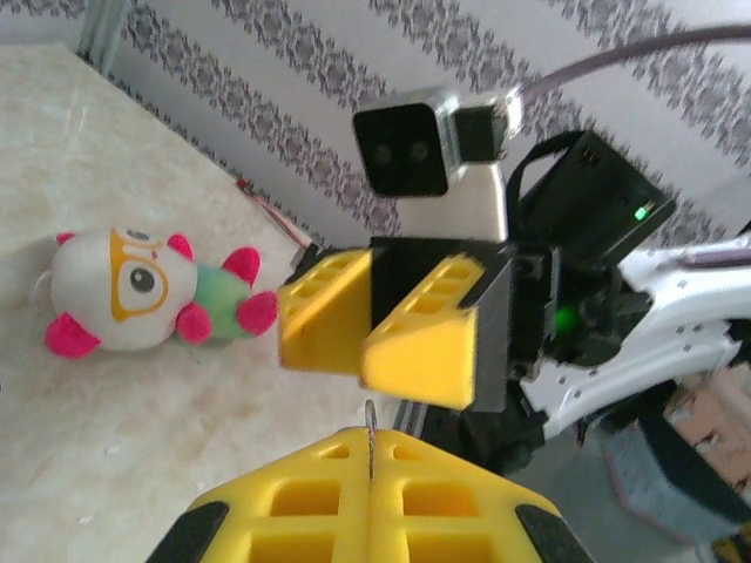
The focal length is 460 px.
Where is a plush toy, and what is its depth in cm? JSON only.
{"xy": [129, 287], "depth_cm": 37.0}
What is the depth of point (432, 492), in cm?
7.2
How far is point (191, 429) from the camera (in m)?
0.398
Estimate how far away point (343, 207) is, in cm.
76.8
